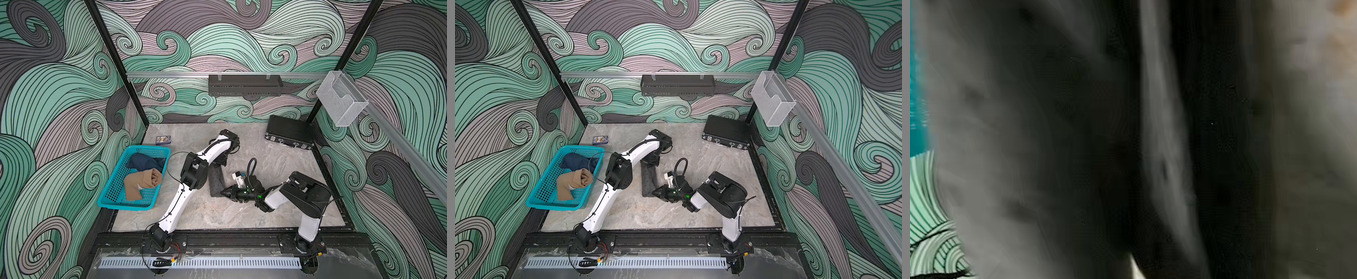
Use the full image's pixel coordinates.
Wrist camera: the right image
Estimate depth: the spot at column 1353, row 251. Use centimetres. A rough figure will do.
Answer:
8
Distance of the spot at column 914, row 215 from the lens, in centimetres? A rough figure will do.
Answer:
65
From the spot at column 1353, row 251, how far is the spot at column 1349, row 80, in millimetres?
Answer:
30
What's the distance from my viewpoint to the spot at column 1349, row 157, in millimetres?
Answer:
72
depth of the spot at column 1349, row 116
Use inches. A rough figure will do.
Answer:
3
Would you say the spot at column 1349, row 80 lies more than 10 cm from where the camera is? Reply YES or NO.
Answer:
NO
